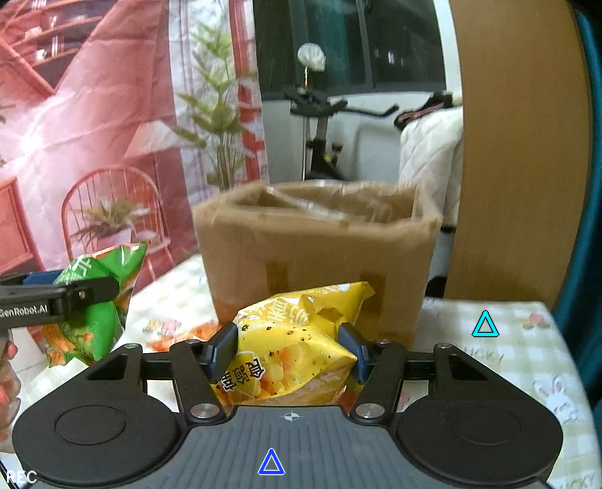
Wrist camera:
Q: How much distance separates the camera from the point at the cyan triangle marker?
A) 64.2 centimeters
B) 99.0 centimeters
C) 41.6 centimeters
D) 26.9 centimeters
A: C
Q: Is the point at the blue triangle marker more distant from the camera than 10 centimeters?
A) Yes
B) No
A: B
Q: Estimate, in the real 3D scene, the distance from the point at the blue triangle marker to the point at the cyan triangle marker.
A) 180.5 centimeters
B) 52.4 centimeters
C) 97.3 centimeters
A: B
